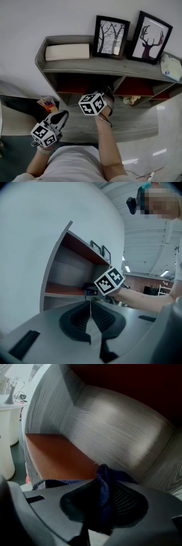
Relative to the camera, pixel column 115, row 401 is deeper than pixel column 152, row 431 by 2.7 centimeters.
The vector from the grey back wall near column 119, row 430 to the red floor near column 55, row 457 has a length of 16.1 centimeters.
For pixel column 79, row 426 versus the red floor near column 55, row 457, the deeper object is pixel column 79, row 426.
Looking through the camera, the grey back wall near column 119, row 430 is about 13.7 centimeters away.
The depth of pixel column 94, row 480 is 10.3 centimeters.
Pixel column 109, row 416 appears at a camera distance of 14.2 centimeters.
